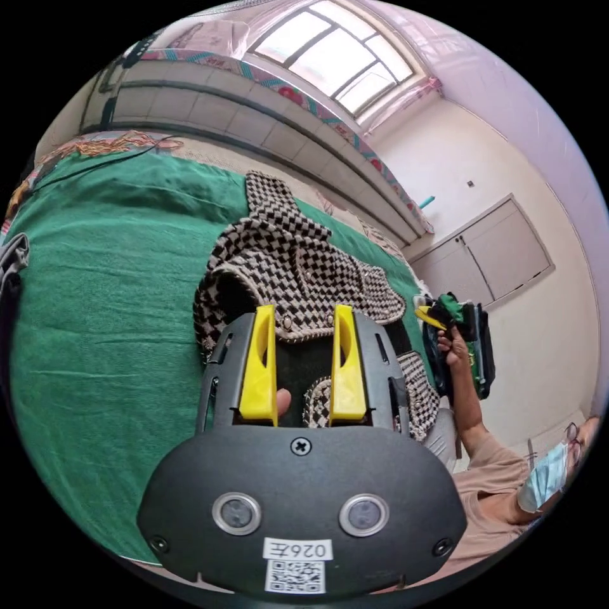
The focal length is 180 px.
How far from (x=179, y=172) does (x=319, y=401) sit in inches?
24.76

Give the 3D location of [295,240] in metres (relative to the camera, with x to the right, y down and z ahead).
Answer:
(-0.025, -0.166, 0.408)

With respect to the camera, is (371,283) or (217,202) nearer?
(217,202)

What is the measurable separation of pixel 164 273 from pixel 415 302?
1.161 meters

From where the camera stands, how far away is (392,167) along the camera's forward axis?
2682 millimetres

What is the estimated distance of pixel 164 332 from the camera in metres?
0.215

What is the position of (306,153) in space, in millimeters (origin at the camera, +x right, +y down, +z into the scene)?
(2, -1175, 1035)

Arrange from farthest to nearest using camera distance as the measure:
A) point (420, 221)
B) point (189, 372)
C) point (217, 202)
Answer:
point (420, 221), point (217, 202), point (189, 372)

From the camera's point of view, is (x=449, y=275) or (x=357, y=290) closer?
(x=357, y=290)

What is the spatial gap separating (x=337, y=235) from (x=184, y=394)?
27.49 inches

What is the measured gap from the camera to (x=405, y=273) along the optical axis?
1126mm

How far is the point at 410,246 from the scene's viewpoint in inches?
110.06

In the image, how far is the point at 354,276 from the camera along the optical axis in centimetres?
56.7

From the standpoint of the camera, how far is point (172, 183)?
29.0 cm

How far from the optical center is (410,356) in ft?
1.976

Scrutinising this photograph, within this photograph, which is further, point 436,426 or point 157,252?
point 436,426

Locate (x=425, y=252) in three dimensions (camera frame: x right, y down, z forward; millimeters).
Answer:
(2083, -1001, 2617)

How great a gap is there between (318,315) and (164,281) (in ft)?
1.054

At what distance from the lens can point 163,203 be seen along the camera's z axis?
0.284 metres

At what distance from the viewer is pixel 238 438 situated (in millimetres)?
48

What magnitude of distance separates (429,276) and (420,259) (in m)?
0.342

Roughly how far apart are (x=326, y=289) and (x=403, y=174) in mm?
3802

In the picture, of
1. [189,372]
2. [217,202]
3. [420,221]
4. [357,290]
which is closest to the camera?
[189,372]
